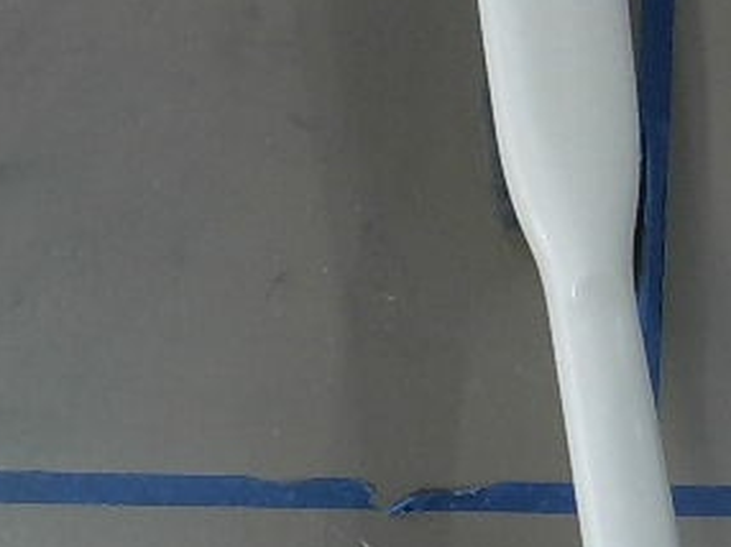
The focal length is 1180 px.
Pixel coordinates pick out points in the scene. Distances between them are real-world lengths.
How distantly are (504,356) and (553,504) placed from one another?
50 millimetres

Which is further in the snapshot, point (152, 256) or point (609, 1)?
point (152, 256)

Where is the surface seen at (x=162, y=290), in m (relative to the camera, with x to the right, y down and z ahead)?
(-0.063, 0.005, 0.366)

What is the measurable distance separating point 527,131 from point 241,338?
11.4 centimetres

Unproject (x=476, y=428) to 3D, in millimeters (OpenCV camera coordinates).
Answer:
(35, 49, 369)

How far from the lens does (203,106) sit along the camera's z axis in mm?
364

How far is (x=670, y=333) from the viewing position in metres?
0.368

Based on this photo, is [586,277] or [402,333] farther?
[402,333]

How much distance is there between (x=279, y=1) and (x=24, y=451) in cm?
16.0

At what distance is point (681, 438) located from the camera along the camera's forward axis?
37.0cm

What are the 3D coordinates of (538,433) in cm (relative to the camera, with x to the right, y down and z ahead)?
(5.4, 5.0, 37.0)

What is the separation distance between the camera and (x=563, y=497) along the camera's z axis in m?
0.371

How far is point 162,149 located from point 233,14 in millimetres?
47

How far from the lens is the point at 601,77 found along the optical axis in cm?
31.2

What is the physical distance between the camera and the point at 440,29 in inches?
14.30

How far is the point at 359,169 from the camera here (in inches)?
14.38

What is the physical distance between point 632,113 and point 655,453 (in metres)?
0.090

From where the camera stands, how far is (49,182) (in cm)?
36.4

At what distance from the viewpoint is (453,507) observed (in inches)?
14.57

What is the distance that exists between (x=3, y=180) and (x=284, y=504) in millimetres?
132
